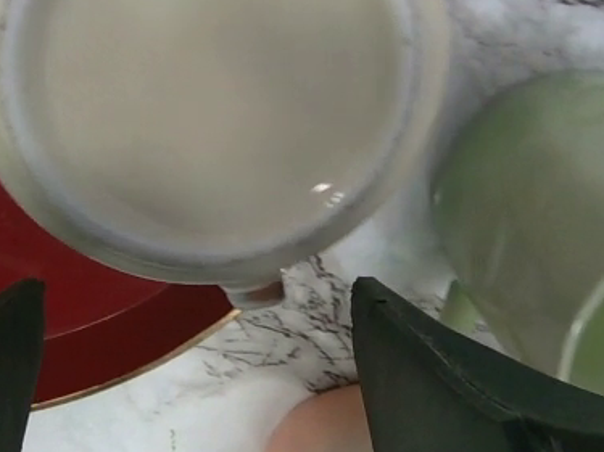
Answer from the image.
(1) which one is more distant the surface at (321,216) or the surface at (411,195)
Solution: surface at (411,195)
(2) What's the depth to the surface at (385,148) in meters? Roughly is fine.
Solution: 0.11
(3) The surface at (438,253) — depth in meters? Roughly is fine.
Solution: 0.24
(4) What's nearer the camera in this picture, the surface at (455,205) or the surface at (281,187)?
Solution: surface at (281,187)
(5) What is the distance between the camera and the surface at (226,169) in meters? Roughly is fine.
Solution: 0.11
(6) Work out how far the surface at (281,187) is from the surface at (226,169). [meters] Roughly is fine.
Solution: 0.01
